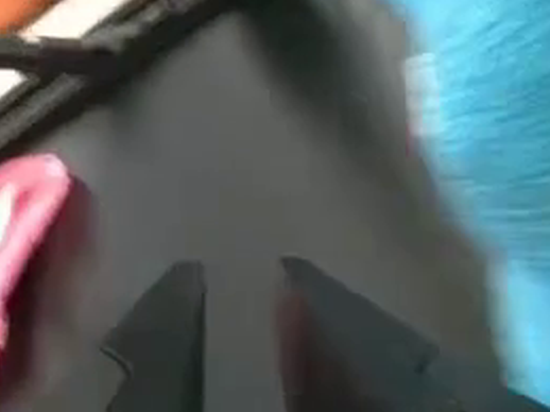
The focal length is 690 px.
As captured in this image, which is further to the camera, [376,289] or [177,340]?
[376,289]

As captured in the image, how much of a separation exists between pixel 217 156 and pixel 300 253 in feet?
0.326

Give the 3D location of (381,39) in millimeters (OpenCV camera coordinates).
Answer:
(60, -97, 407)

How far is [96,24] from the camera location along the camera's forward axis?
0.561 m

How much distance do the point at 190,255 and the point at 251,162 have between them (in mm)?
66

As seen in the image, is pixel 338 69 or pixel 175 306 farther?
pixel 338 69

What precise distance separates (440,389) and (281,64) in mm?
387

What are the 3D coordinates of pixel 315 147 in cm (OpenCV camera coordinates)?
(2.1, -3.3, 38.8)

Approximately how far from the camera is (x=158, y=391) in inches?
2.53

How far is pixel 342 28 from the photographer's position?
0.430 m

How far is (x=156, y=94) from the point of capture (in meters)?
0.490

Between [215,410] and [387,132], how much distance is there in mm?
165

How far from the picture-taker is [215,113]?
0.445 meters

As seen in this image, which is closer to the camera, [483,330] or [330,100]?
[483,330]

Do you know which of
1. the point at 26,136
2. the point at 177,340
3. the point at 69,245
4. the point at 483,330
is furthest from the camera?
the point at 26,136

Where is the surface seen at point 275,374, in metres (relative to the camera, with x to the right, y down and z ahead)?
(-0.002, 0.077, 0.323)

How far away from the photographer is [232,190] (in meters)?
0.400

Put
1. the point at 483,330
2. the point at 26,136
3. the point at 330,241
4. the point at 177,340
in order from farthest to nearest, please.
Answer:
1. the point at 26,136
2. the point at 330,241
3. the point at 483,330
4. the point at 177,340

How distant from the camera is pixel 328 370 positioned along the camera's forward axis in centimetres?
8.3

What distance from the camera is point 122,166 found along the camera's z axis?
46.2 cm

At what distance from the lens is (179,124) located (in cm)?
45.7

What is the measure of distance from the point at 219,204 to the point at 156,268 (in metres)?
0.052

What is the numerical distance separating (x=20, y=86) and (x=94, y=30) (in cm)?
8.0
